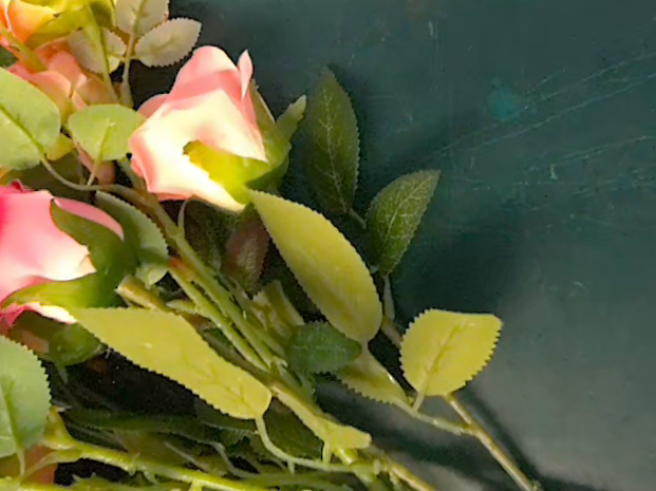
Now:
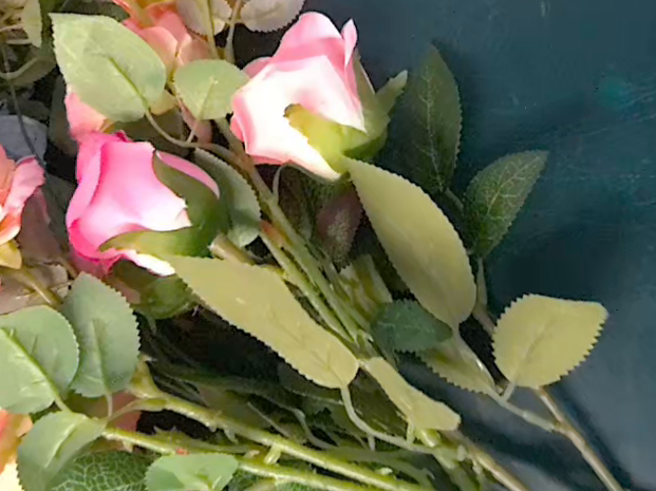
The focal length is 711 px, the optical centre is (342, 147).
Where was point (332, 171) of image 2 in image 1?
[236, 203]
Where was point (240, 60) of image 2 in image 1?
[136, 98]
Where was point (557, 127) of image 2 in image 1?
[450, 141]
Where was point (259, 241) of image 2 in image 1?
[168, 277]
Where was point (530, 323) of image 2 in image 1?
[434, 336]
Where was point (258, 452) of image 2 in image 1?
[179, 490]
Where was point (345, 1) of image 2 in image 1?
[241, 30]
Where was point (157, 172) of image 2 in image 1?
[57, 220]
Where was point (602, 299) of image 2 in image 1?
[498, 306]
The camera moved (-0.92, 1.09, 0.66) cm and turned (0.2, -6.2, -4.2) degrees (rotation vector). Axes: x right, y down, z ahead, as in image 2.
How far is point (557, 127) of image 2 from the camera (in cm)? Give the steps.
Same point in image 1: (450, 141)
Lens distortion: small
Without the rotation = (450, 141) rotated by (-0.2, 6.2, 4.2) degrees = (530, 154)
Disparity in x = 530 - 557 = -27 px
Pixels from centre = 530 - 342 = 188 px
Depth = (focal length * move right - pixels from centre * move ahead) / disparity = (711 * (-0.92) - 188 * 0.66) / (-27) = (-654.12 - 124.08) / (-27) = -778.2 / (-27) = 28.8 cm
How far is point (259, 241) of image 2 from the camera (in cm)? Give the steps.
Same point in image 1: (168, 277)
Lens distortion: small, but non-square pixels can throw off triangulation
Estimated depth: about 29.9 cm
